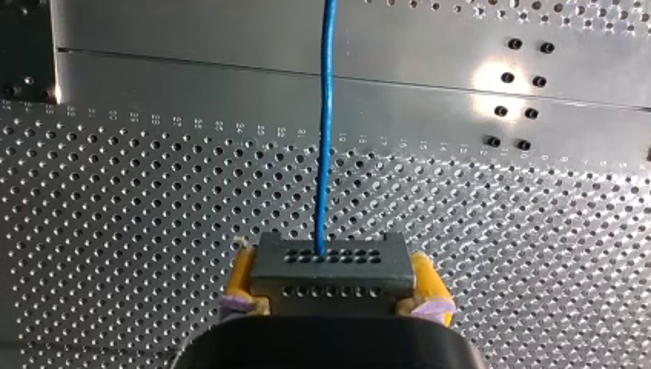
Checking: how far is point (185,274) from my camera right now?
0.492 metres.
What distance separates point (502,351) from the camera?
0.525 metres.
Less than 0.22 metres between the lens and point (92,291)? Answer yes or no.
No.
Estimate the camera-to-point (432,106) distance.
0.440 metres.
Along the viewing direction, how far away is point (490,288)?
0.501 metres.
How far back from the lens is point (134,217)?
0.473 metres.
